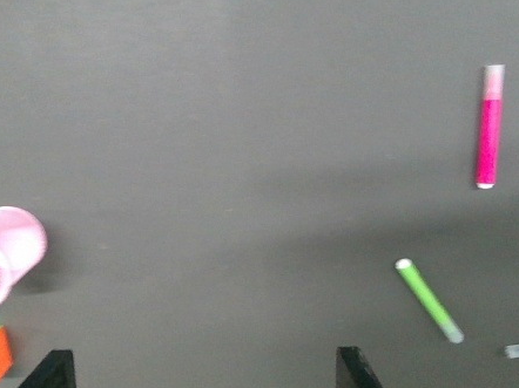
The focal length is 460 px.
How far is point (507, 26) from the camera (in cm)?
46.1
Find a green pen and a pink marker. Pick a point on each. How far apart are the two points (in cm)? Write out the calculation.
Green pen: pixel (409, 271), depth ≈ 53.0 cm
Pink marker: pixel (494, 72), depth ≈ 47.1 cm
Difference across the image ≈ 22.7 cm
Depth difference = 53.0 - 47.1 = 5.9 cm
Total distance = sqrt(difference across the image^2 + depth difference^2) = sqrt(22.7^2 + 5.9^2) = 23.5 cm
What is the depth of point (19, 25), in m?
0.474
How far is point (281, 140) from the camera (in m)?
0.501
